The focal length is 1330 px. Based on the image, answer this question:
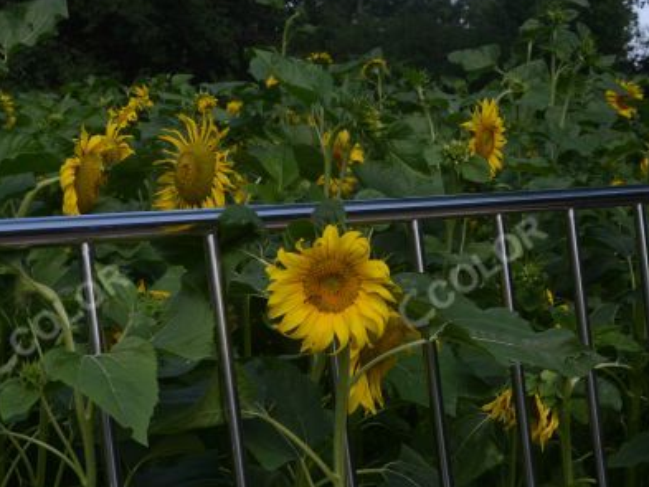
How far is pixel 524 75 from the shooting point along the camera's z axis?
417cm

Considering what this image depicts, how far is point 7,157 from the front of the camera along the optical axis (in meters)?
2.23

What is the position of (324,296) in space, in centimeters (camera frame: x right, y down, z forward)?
(0, 7, 169)

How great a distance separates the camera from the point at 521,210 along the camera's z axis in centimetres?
223

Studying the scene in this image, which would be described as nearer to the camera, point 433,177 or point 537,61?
point 433,177

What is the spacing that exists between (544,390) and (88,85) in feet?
10.9

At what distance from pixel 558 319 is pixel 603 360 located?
0.48ft

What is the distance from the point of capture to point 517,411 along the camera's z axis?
7.54ft

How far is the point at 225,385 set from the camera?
5.89 ft

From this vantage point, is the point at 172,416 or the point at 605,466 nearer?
the point at 172,416

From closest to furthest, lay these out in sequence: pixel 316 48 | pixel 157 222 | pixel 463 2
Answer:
pixel 157 222 → pixel 316 48 → pixel 463 2

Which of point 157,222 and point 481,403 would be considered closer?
point 157,222

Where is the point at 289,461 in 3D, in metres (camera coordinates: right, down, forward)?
(-0.05, 0.34, 2.06)

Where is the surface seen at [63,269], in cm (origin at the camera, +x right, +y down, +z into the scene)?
(-41, 4, 210)

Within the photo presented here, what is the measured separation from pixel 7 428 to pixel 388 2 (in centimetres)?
6011

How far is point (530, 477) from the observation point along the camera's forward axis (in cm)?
232

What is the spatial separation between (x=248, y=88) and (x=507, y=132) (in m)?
0.80

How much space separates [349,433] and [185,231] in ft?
1.99

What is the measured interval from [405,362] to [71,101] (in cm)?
283

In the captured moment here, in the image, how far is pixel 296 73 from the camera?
7.93 ft

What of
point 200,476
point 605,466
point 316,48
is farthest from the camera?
point 316,48

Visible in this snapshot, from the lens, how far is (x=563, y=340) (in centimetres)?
179

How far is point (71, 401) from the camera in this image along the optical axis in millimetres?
1742
